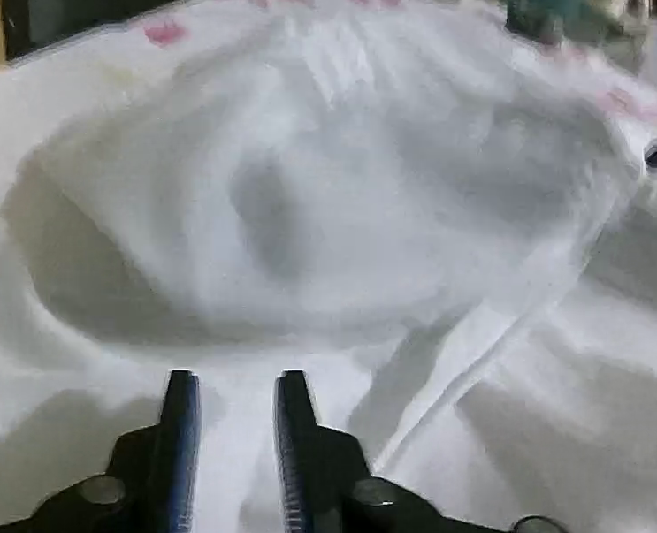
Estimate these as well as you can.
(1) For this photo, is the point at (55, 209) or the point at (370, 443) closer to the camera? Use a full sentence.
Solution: Weighing the point at (55, 209) against the point at (370, 443) for camera distance, the nearer is the point at (370, 443).
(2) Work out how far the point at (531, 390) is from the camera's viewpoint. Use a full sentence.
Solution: From the lens, the point at (531, 390) is about 0.202 m away.
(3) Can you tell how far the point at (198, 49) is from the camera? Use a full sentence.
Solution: The camera is separated from the point at (198, 49) by 0.334 m.
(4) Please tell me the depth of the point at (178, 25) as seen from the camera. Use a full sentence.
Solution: The depth of the point at (178, 25) is 0.358 m.
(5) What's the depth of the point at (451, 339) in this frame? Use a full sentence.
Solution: Relative to the camera, the point at (451, 339) sits at a depth of 0.200 m.
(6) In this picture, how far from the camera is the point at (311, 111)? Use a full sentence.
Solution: In this image, the depth of the point at (311, 111) is roughly 0.187 m.
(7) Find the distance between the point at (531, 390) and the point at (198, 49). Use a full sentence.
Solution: As the crow flies, the point at (531, 390) to the point at (198, 49) is 0.286 m.
